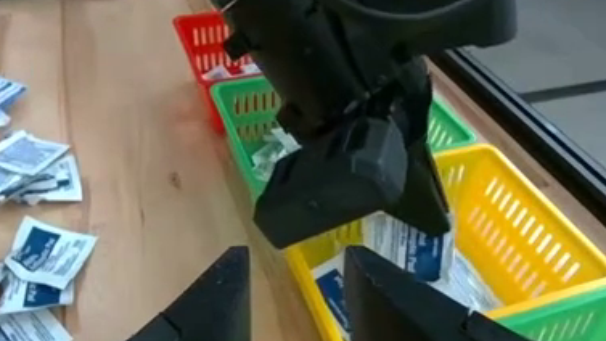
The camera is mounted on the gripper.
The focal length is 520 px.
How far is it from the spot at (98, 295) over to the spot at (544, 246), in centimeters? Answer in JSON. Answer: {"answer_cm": 26.0}
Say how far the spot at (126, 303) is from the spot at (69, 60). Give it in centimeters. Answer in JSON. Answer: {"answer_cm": 30.0}
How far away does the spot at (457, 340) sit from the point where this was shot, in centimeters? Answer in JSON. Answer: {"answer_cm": 7.1}
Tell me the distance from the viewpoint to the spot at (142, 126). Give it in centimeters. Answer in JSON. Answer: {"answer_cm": 42.5}
